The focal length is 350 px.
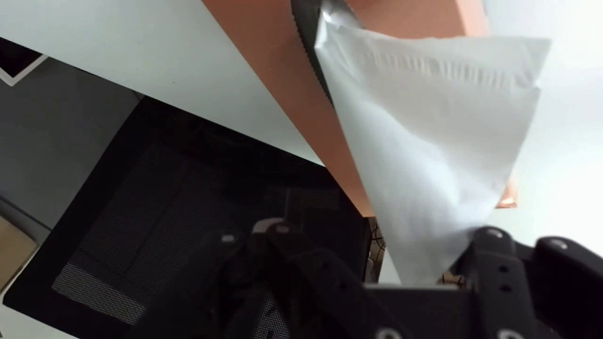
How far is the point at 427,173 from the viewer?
13.1 cm

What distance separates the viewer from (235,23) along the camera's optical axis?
0.611 ft

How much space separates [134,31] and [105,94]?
112.8cm

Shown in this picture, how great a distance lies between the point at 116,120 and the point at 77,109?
16.5 centimetres

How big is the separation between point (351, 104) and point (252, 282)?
0.077m

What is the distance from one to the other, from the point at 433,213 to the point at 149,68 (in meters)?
0.393

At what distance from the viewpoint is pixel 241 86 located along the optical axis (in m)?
0.394

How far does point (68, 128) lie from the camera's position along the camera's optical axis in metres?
1.200

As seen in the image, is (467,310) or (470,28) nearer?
(467,310)

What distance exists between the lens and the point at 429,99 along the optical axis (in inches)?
4.97

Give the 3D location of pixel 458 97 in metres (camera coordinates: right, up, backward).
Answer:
(0.055, 0.026, -0.122)

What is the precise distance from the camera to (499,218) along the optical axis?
17.83 inches

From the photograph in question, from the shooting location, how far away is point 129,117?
1.971 feet

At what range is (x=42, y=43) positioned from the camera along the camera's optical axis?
0.435 m

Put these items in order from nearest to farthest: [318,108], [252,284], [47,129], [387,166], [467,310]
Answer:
[467,310], [252,284], [387,166], [318,108], [47,129]

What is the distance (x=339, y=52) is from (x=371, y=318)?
0.099 metres

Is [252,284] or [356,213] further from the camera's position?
[356,213]

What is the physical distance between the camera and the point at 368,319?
0.073m

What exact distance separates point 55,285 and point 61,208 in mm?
803

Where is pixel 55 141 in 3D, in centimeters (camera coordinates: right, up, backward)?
(-82.8, 10.2, -116.1)

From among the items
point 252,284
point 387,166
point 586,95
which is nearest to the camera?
point 252,284

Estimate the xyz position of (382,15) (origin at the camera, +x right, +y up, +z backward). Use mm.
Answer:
(34, 66, -147)

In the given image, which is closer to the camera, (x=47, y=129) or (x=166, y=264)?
(x=166, y=264)
